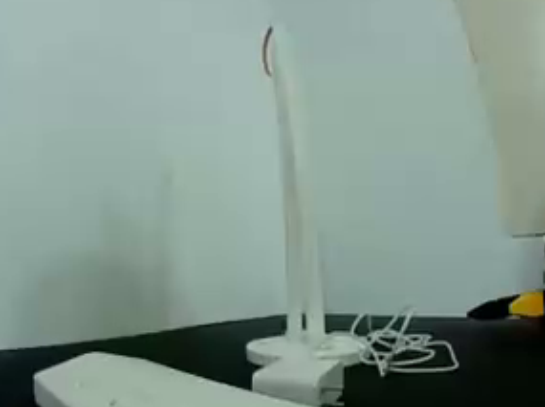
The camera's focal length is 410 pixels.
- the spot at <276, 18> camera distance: 107.2cm
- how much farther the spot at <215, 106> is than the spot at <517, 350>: 45.9cm
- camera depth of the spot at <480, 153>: 71.2cm
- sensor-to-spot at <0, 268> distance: 46.9cm
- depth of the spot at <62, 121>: 58.0cm
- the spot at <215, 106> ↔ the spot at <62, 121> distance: 35.7cm
